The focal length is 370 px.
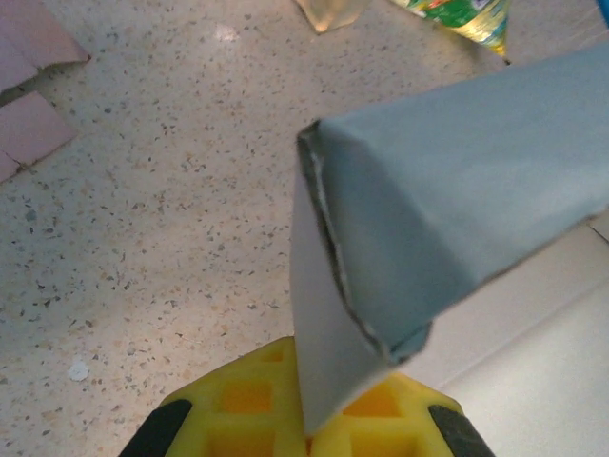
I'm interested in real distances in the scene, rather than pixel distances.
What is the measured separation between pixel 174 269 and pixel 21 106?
0.100m

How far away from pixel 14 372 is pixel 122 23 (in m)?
0.178

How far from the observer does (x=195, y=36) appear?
21.7 cm

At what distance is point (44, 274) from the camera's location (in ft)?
0.525

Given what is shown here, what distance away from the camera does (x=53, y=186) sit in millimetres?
169

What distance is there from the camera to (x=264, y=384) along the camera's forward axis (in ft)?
0.230

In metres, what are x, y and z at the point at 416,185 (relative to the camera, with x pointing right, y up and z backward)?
(0.013, 0.005, -0.043)

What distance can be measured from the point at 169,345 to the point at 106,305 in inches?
1.35

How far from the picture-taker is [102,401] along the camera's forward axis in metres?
0.159

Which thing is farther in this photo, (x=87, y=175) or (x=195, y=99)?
(x=195, y=99)

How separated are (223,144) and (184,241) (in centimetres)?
6.0

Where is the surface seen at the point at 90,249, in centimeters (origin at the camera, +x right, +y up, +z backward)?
(-9.9, -1.0, -17.0)

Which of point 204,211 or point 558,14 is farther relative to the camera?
point 558,14

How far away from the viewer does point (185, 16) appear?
0.217 metres

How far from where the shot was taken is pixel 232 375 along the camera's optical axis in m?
0.072

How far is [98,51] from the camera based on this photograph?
0.191m

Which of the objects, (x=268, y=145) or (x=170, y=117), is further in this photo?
(x=268, y=145)

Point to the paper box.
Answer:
(457, 182)
